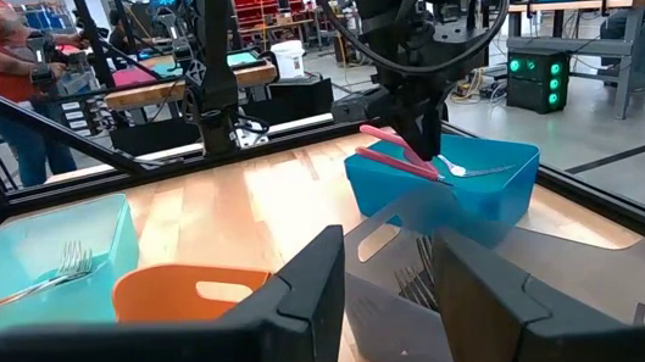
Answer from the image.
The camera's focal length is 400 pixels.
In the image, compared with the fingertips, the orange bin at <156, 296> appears lower.
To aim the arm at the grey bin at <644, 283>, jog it 7.0 inches right and 3.6 inches down.
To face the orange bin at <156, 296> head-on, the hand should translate 6.0 inches left and 4.8 inches down.
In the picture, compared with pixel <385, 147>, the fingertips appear lower.
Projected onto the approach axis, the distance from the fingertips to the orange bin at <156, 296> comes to 5.7 inches.
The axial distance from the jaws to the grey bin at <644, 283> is 4.6 inches.
